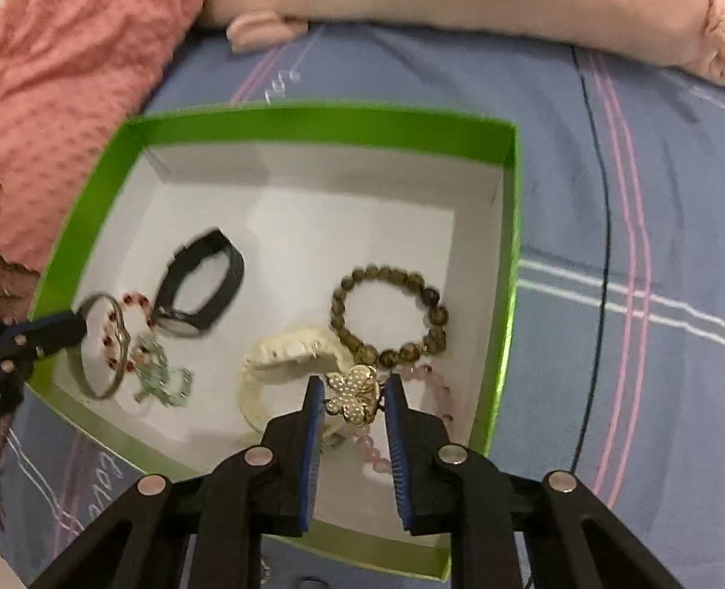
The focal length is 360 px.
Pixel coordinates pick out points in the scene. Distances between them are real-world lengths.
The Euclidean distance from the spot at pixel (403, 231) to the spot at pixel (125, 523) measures 8.2 inches.
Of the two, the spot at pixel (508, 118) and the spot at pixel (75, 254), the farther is the spot at pixel (508, 118).
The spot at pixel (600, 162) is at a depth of 8.8 inches.
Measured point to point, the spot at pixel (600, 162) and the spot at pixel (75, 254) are 15.7 inches apart.
